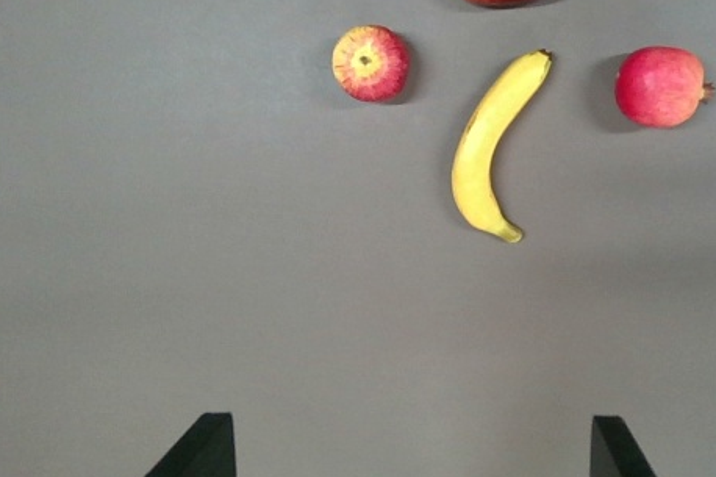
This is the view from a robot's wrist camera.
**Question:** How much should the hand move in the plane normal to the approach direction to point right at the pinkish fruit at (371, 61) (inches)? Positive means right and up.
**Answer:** (-2.5, +6.7)

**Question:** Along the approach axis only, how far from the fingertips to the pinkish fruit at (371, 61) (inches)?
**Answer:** 16.1

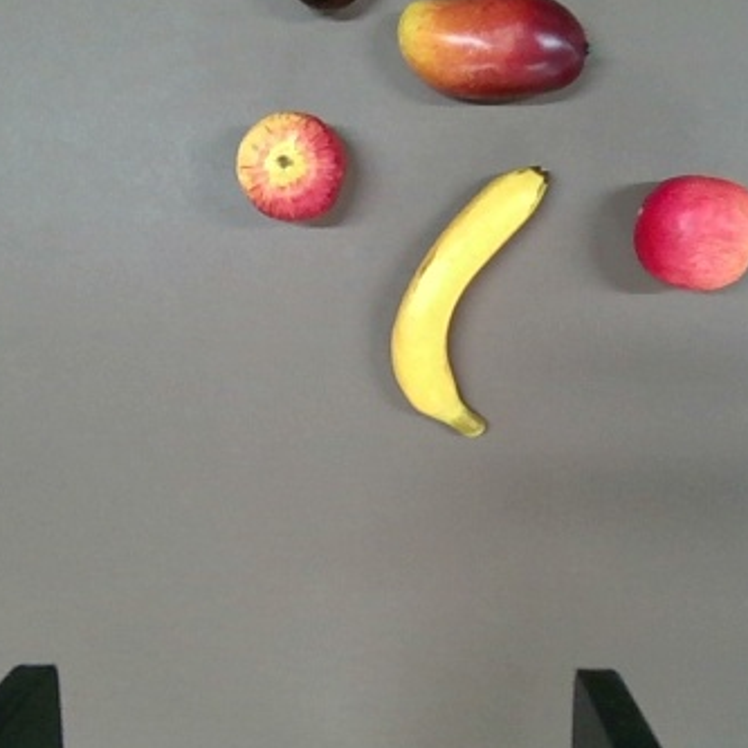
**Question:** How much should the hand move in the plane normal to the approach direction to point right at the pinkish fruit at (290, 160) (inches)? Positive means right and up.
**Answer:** (-1.7, +6.7)

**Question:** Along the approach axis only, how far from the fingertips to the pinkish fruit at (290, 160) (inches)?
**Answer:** 16.2

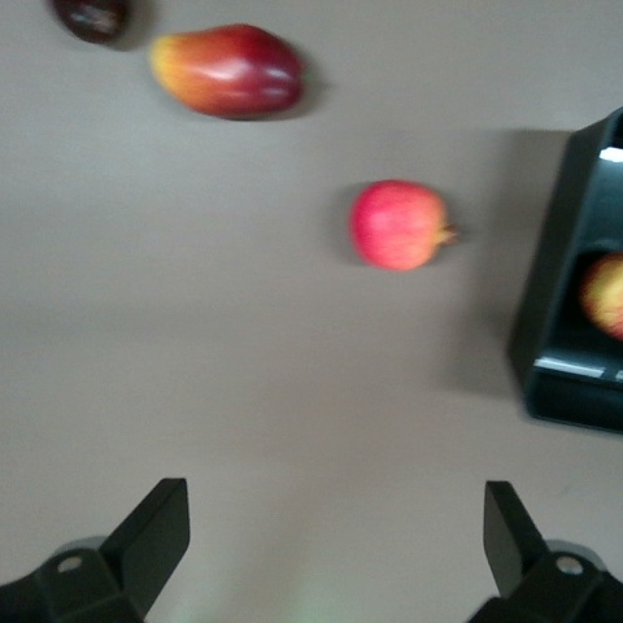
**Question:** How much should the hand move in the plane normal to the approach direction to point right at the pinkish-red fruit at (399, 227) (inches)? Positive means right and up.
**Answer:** (+1.4, +4.4)

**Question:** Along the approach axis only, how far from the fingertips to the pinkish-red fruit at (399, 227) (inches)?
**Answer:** 9.6

